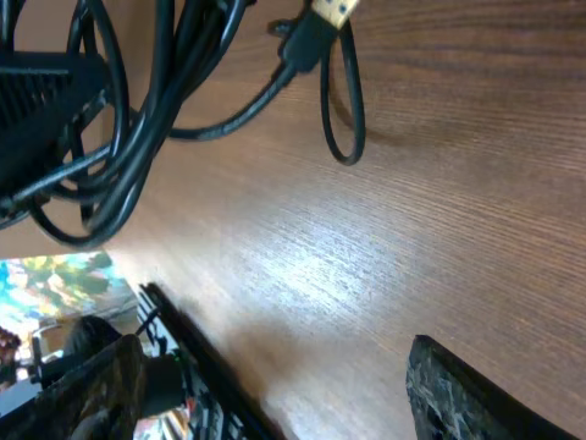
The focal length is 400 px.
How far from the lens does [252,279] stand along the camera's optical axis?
15.40 inches

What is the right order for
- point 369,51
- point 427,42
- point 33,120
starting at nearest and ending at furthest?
point 33,120 → point 427,42 → point 369,51

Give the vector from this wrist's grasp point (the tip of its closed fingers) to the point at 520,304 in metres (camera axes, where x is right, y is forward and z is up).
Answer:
(0.115, 0.102, -0.007)

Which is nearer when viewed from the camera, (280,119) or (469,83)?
(469,83)

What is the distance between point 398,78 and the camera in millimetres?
245

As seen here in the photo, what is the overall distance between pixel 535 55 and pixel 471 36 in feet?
0.117

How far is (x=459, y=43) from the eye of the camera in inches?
8.42

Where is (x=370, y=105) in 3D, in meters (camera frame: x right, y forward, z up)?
(0.051, 0.264, 0.075)

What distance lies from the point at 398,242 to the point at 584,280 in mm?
97

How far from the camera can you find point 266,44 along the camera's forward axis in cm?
35.2

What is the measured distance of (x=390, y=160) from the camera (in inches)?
9.98

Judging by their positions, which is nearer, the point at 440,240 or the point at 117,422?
the point at 117,422

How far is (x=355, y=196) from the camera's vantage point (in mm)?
278

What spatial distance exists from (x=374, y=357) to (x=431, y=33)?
0.673ft

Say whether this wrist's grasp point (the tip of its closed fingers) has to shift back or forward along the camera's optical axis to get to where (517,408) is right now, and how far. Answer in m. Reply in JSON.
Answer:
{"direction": "back", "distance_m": 0.031}

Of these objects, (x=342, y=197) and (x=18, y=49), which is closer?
(x=342, y=197)

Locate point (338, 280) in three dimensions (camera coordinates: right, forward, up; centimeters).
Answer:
(3.4, 29.6, -4.5)

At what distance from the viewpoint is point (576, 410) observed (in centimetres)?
18.1

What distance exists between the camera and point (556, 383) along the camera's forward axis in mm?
187

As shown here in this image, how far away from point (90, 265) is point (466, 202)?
2.697 meters

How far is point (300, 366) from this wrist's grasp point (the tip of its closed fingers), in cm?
25.7

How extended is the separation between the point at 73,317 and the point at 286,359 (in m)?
2.509

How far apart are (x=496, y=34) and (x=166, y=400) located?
1.449 feet

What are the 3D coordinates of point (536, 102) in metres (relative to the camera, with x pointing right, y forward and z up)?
(0.112, 0.187, 0.055)

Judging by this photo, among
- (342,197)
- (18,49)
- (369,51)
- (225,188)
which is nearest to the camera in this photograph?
(369,51)

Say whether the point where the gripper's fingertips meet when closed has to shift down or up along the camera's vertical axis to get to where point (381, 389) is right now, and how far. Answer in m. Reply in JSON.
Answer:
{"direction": "down", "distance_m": 0.079}

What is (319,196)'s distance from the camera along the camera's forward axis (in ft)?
1.007
